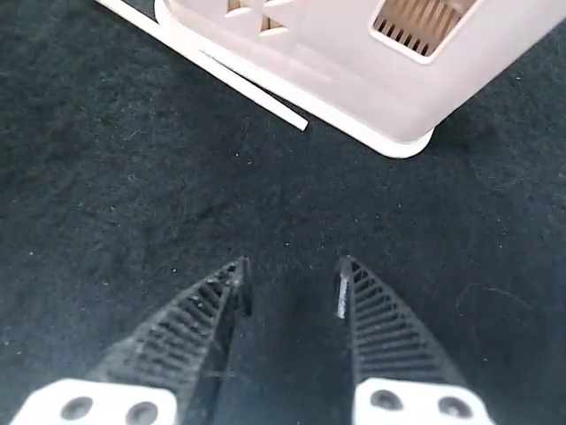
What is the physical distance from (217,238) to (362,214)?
62 millimetres

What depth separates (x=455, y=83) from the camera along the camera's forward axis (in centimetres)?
13.7

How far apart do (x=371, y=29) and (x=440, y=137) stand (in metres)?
0.077

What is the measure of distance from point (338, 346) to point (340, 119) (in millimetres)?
97

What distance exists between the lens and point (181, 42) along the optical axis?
0.182 metres

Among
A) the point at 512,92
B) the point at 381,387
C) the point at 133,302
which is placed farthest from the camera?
the point at 512,92

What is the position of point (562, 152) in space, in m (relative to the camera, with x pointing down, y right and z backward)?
(-0.027, 0.141, -0.199)

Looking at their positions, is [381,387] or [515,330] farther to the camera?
[515,330]

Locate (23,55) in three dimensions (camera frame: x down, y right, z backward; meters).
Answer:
(-0.065, -0.109, -0.172)

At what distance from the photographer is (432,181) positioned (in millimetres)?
183

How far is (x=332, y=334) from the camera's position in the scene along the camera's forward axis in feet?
0.514

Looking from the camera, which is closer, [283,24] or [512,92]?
[283,24]

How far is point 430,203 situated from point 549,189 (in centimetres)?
6.3

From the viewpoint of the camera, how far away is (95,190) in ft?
0.523

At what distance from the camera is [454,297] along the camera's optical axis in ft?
0.553

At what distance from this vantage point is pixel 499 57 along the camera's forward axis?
0.123 m

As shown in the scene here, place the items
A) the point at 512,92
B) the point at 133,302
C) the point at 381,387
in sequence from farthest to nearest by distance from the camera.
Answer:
1. the point at 512,92
2. the point at 133,302
3. the point at 381,387

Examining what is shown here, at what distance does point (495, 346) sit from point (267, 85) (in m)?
0.147

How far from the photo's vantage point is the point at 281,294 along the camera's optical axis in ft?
0.519

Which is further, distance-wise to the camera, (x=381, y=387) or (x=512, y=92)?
(x=512, y=92)

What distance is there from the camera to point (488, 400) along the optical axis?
0.158 m

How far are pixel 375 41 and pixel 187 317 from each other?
0.107 metres

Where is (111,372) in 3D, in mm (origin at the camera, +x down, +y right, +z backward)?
(34, -34, -83)
